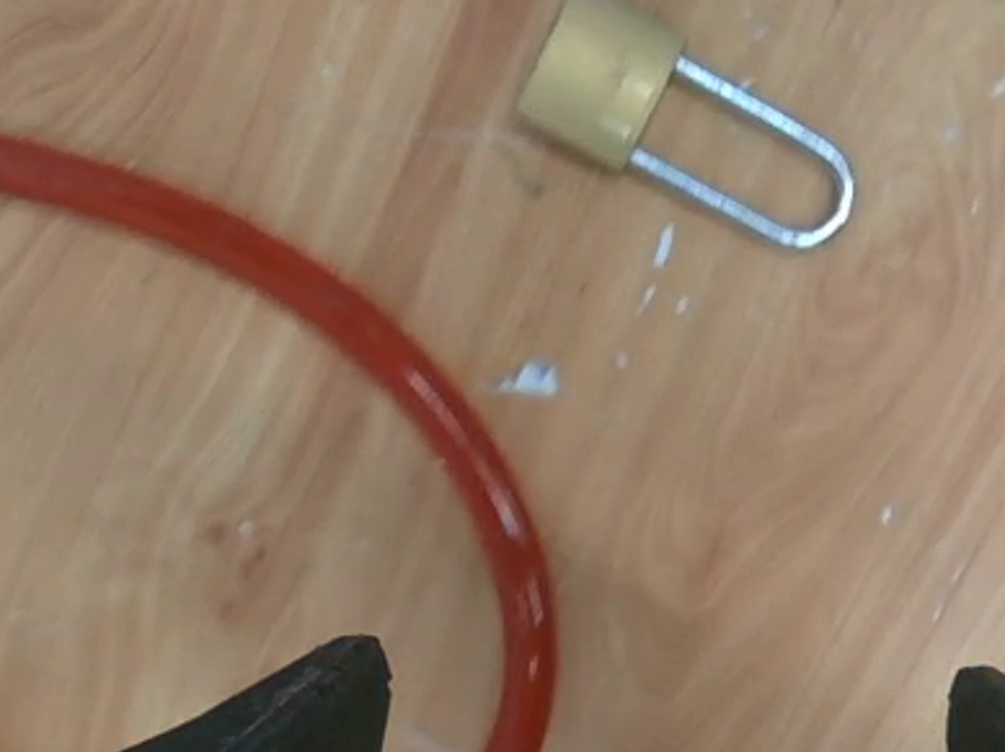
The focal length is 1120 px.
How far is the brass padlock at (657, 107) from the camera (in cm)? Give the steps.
True size ≈ 7.2 cm
Endpoints: (546, 47), (847, 211)
Size in the image = √((847 - 546)² + (211 - 47)²) = 343 px
Depth = focal length · true size / size in the image = 1120 · 7.2 / 343 = 23.5 cm
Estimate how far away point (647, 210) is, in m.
0.25
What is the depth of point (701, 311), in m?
0.25
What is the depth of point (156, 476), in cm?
26.3
